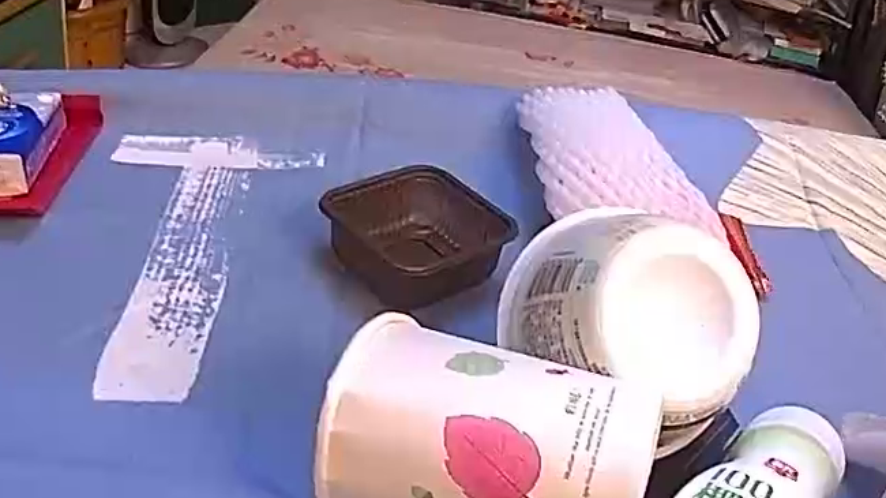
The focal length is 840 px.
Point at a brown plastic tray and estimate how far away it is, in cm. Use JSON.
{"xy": [417, 231], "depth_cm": 39.4}
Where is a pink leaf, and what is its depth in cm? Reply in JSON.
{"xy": [490, 460], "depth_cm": 21.6}
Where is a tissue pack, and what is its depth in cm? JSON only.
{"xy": [2, 146], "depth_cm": 37.7}
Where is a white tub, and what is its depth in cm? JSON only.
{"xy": [633, 310], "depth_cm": 25.6}
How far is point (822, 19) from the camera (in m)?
2.36
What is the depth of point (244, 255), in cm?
37.8
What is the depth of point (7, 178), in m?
0.38
